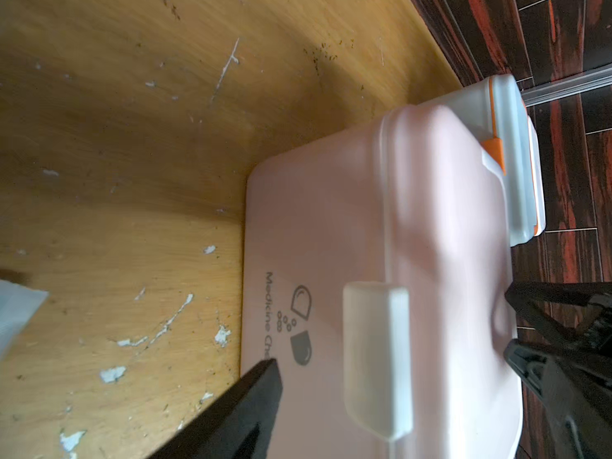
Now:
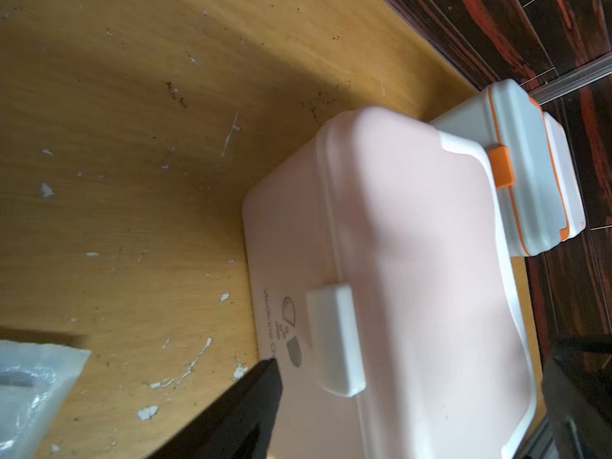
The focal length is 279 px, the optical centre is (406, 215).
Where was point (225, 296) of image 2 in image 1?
[210, 248]
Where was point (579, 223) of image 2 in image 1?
[542, 224]
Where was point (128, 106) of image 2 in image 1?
out of view
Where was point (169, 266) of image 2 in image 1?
[148, 205]
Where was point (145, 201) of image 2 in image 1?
[123, 120]
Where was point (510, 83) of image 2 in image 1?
[510, 79]
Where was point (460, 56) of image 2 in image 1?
[452, 46]
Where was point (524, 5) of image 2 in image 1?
[520, 9]
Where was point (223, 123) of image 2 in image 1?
[221, 50]
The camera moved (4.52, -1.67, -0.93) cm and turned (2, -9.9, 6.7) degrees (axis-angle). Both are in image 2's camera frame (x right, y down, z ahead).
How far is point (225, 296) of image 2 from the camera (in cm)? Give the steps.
In image 1: (210, 248)
Lens distortion: small
With the camera's turn undone = (210, 248) rotated by (-2, 9.9, -6.7) degrees = (279, 272)
Disparity in x = 279 − 225 = 54 px
Pixels from centre = 279 − 406 = -127 px
Depth = (focal length × move right − pixels from centre × move ahead) ÷ disparity = (279 × 4.52 − (-127) × (-0.93)) ÷ 54 = (1261.08 − 118.11) ÷ 54 = 1142.97 ÷ 54 = 21.2 cm
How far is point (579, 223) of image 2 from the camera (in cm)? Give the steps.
In image 1: (542, 224)
Lens distortion: small
With the camera's turn undone = (542, 224) rotated by (-2, 9.9, -6.7) degrees = (609, 215)
Disparity in x = 609 − 579 = 30 px
Pixels from centre = 609 − 406 = 203 px
Depth = (focal length × move right − pixels from centre × move ahead) ÷ disparity = (279 × 4.52 − 203 × (-0.93)) ÷ 30 = (1261.08 − (-188.79)) ÷ 30 = 1449.87 ÷ 30 = 48.3 cm
